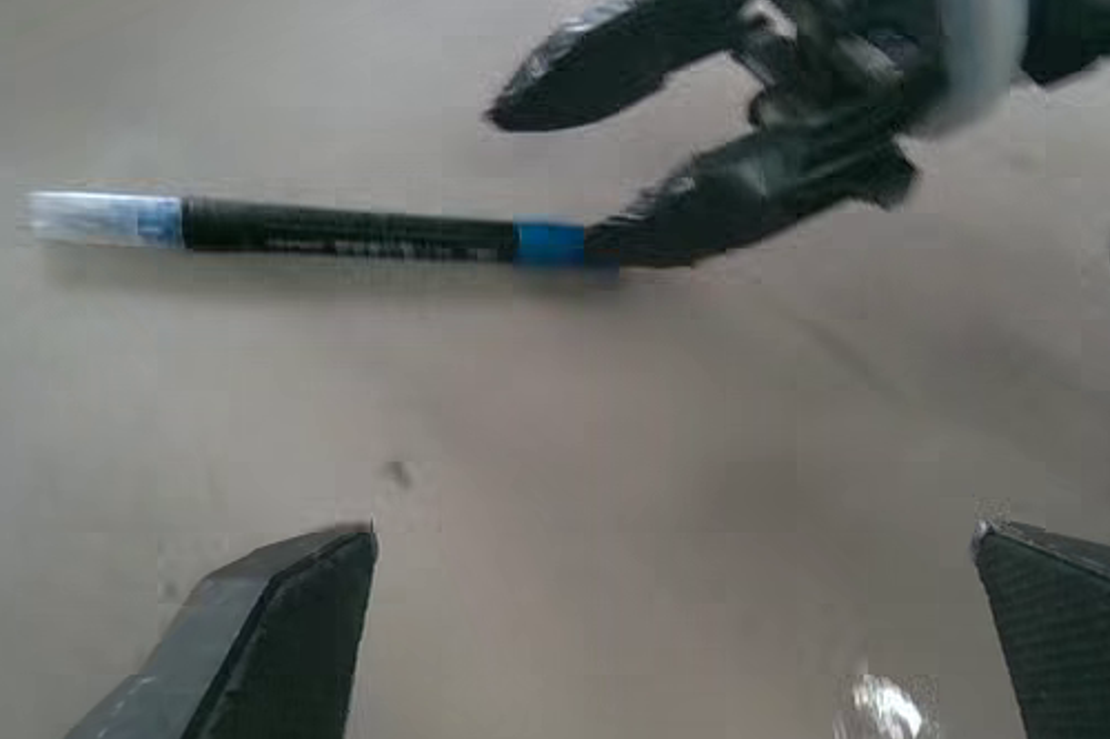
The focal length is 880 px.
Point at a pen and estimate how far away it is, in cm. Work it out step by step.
Pixel: (200, 225)
Edge pixels: (31, 213), (585, 247)
Span in pixels = sqrt((585 - 31)^2 + (247 - 213)^2) = 555 px
True span ≈ 13.8 cm
Distance = focal length * true span / span in pixels = 880 * 13.8 / 555 = 21.9 cm
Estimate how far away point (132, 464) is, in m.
0.180
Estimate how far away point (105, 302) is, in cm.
19.9
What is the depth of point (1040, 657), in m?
0.089
